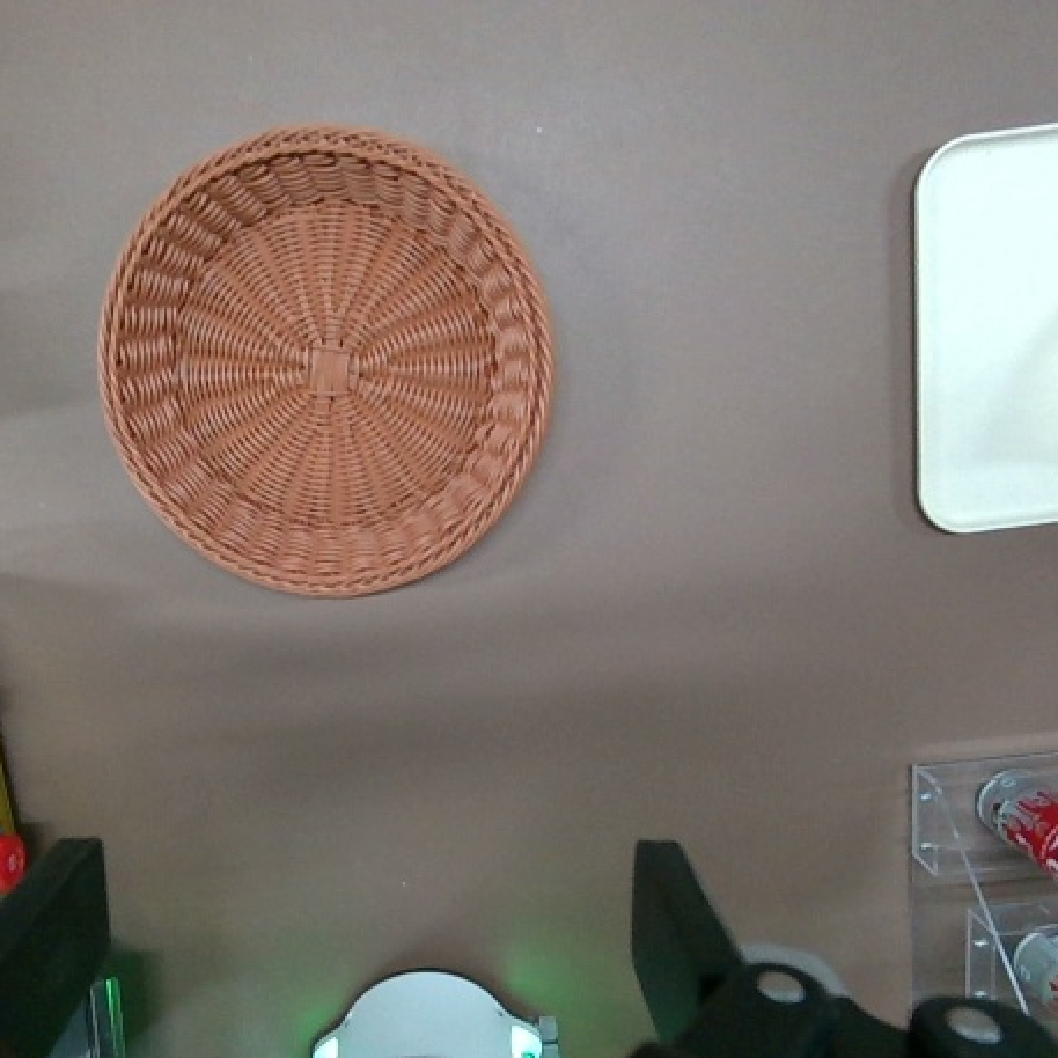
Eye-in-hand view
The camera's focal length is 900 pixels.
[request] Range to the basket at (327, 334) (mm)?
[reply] 610 millimeters
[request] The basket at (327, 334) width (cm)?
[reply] 29.2 centimeters
